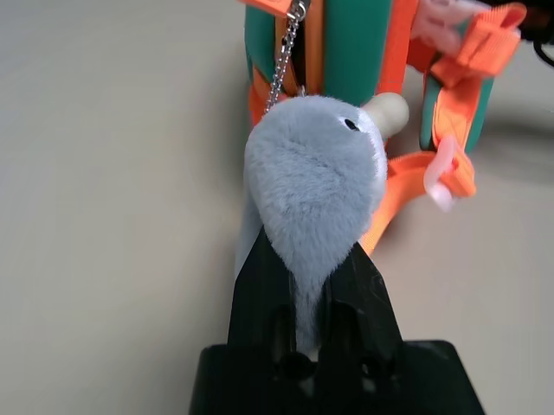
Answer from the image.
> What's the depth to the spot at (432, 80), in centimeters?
The spot at (432, 80) sits about 21.5 centimeters away.
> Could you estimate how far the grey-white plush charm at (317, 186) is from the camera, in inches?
3.9 inches or so.
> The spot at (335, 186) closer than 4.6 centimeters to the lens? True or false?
False
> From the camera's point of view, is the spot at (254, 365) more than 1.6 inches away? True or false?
True
